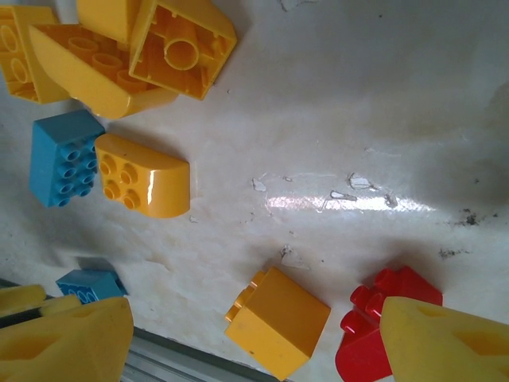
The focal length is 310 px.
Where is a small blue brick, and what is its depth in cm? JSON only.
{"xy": [64, 159], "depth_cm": 18.3}
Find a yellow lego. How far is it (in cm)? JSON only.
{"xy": [276, 318], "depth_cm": 14.8}
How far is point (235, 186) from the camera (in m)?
0.160
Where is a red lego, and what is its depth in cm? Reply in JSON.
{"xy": [361, 357], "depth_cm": 12.3}
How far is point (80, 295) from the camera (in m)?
0.272
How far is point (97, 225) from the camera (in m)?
0.250
